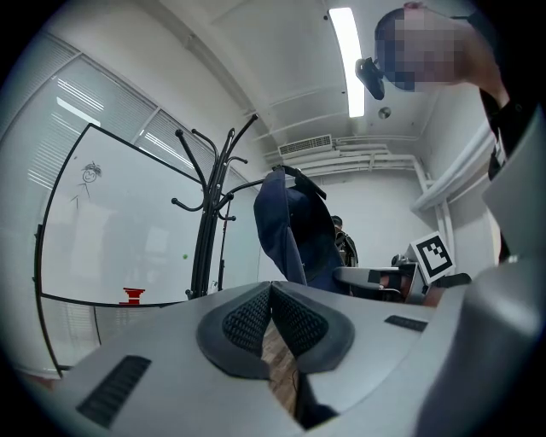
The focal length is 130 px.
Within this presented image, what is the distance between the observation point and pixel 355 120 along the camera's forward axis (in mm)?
1460

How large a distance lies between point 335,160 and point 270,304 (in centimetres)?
215.5

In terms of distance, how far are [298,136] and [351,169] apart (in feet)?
3.360

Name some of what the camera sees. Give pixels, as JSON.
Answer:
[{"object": "cap", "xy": [295, 229]}, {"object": "stand", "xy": [207, 230]}]

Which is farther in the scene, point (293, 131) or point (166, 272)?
point (293, 131)

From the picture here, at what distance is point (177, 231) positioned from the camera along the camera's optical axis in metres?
0.661

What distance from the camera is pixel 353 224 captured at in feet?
5.835

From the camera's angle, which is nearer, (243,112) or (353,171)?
(243,112)

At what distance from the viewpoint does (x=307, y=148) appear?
5.820ft

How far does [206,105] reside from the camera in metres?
1.093

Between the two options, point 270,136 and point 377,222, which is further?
point 270,136

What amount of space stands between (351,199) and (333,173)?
568mm

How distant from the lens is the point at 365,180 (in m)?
1.848

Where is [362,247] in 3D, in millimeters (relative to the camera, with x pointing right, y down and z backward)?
(1331, 440, -1650)

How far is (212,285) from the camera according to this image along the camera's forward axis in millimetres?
783

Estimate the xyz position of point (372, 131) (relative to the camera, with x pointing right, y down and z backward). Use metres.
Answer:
(1.556, -1.340, -1.468)

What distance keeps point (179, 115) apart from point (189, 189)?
86.6 cm

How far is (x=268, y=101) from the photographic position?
4.777 feet
